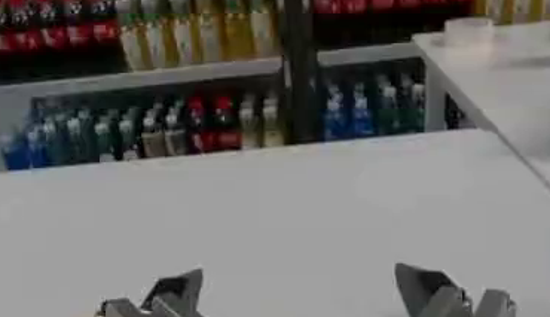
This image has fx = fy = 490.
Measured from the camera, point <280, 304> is 38.1 cm away.
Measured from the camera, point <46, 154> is 149.6 cm away.
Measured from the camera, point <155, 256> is 45.8 cm away.
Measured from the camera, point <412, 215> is 47.3 cm away.
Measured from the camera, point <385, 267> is 40.7 cm away.
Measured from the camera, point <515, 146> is 58.6 cm away.
